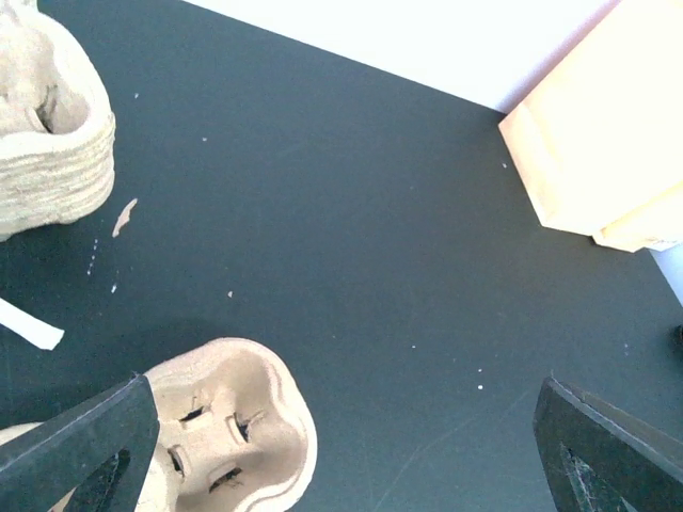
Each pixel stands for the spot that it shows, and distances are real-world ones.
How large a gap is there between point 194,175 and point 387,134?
27.2 cm

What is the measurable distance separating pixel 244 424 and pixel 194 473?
41 mm

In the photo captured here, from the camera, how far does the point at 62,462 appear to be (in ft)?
0.21

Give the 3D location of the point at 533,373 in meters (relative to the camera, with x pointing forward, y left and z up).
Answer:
(0.449, -0.204, -0.124)

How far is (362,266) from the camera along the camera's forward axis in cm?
41.6

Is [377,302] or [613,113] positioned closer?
[377,302]

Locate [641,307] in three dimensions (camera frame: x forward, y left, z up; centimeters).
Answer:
(62.6, -45.1, -7.4)

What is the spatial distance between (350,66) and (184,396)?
505mm

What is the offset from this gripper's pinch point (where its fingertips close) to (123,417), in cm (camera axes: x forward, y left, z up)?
(-1.4, 4.4, 0.2)

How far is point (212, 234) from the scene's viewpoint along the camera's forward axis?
35.8cm

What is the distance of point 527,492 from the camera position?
37.0cm

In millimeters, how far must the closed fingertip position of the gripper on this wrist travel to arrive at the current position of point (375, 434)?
262

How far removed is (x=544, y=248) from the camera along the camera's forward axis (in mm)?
584

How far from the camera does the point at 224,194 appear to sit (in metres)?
0.39

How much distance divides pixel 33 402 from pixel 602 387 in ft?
1.80

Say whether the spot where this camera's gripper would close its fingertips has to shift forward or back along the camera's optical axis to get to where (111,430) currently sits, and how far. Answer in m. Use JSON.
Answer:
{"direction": "back", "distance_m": 0.018}

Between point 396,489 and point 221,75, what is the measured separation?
1.456ft

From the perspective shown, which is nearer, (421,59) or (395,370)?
(395,370)

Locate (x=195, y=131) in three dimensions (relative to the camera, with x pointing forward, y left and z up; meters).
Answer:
(0.406, 0.143, 0.124)

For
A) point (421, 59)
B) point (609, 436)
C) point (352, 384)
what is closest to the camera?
point (609, 436)

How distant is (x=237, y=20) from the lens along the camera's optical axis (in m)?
0.53

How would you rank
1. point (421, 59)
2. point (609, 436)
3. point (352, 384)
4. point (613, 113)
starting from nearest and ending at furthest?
point (609, 436) → point (352, 384) → point (613, 113) → point (421, 59)

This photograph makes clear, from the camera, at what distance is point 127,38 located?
42.7 cm

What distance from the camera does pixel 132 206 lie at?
13.30 inches

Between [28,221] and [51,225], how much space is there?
59 millimetres

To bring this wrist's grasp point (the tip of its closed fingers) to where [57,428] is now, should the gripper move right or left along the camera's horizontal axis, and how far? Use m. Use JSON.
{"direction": "left", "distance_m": 0.047}

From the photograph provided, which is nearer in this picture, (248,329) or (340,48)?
(248,329)
